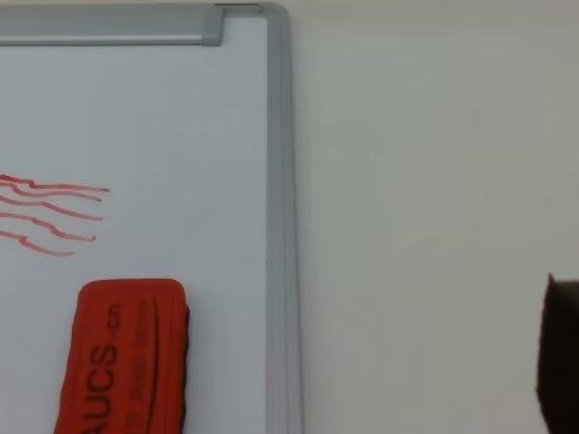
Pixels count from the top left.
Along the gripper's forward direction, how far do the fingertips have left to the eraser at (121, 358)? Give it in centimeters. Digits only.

20

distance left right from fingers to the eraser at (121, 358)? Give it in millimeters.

left by 58

